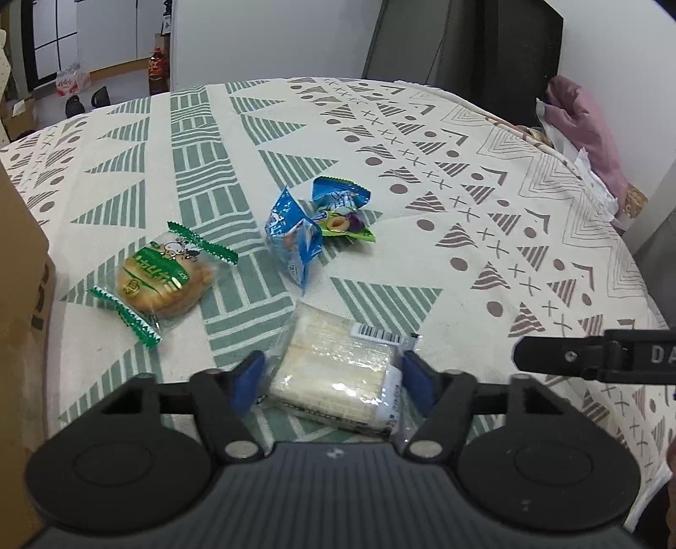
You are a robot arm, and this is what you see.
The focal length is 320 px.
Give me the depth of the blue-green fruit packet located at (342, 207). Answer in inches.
8.5 in
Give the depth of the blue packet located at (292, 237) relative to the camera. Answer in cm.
18.1 cm
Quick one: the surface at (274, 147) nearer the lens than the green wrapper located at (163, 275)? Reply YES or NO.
NO
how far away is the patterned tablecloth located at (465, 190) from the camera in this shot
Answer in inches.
12.1 in
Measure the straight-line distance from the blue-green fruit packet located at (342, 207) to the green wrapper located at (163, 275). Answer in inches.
5.0 in
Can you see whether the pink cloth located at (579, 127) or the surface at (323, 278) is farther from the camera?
the pink cloth located at (579, 127)
